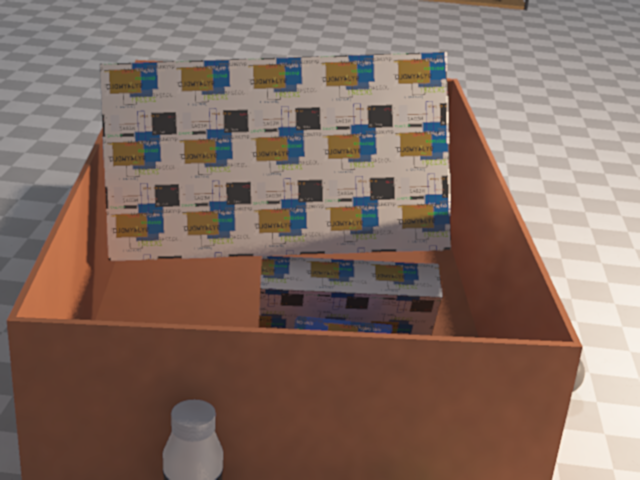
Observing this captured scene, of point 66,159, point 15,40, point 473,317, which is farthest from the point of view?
point 15,40

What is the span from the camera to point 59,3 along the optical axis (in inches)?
80.78

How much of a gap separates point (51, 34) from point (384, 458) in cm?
137.4

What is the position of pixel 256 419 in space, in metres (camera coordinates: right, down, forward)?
(-0.046, 0.130, 0.704)

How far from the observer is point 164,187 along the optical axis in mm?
898

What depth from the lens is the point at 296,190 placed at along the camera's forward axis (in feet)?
2.943

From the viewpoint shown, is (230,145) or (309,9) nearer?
(230,145)

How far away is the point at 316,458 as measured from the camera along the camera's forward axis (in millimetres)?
722

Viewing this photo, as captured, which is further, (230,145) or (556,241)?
(556,241)

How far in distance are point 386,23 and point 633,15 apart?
0.648 m

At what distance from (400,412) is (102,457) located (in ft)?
0.731

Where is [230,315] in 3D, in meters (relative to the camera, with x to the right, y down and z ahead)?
(-0.092, 0.078, 0.998)

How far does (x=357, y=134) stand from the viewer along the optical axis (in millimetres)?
893

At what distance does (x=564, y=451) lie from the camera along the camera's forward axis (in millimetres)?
844

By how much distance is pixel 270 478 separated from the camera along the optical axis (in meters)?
0.730

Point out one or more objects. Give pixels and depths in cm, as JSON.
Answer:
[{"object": "box", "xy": [350, 292], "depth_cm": 88.7}]

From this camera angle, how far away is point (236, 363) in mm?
681

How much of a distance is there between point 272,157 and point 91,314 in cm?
24.0
